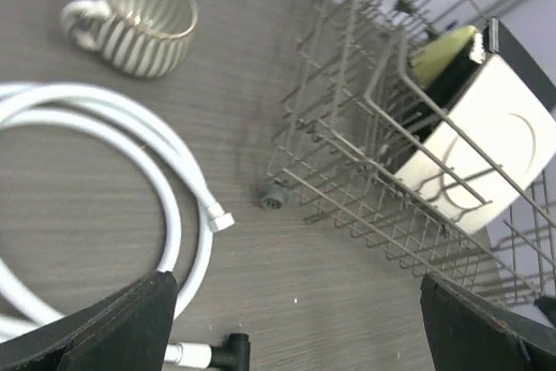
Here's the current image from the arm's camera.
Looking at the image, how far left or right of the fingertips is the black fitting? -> 6.9 cm left
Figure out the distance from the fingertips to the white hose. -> approximately 34.6 cm
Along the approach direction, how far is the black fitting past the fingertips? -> approximately 8.3 cm
